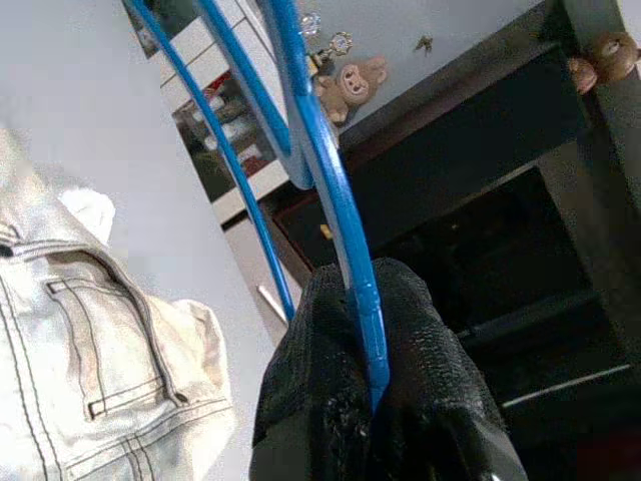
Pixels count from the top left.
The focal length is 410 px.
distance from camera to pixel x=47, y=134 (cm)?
40.2 cm.
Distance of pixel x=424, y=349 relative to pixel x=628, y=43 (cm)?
124.7 cm.
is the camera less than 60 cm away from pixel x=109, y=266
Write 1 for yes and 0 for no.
1
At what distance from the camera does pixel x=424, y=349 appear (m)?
0.062 m.
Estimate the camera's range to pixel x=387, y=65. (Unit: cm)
123.7 cm.
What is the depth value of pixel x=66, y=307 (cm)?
22.2 cm.
